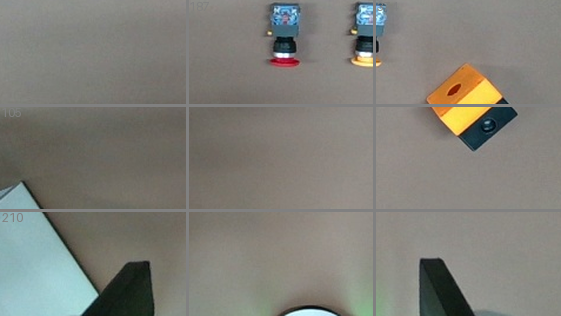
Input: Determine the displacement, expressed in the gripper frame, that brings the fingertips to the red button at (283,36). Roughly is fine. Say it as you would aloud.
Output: one inch to the left, four inches up, sixteen inches forward
